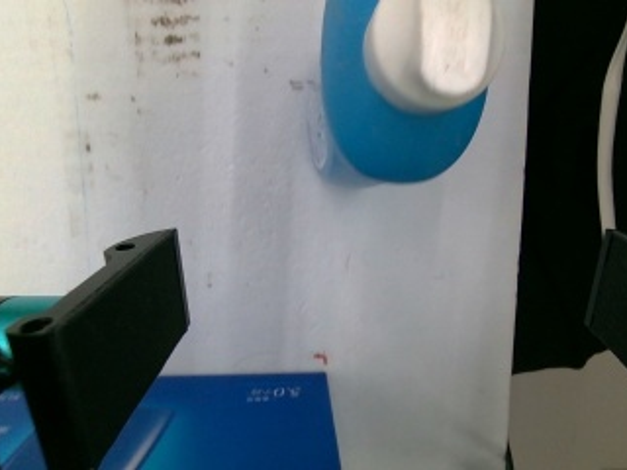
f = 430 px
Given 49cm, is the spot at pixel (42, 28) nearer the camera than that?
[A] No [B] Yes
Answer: [B]
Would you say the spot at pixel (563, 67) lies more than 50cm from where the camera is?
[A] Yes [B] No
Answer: [B]
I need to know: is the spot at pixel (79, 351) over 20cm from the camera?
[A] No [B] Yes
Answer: [A]
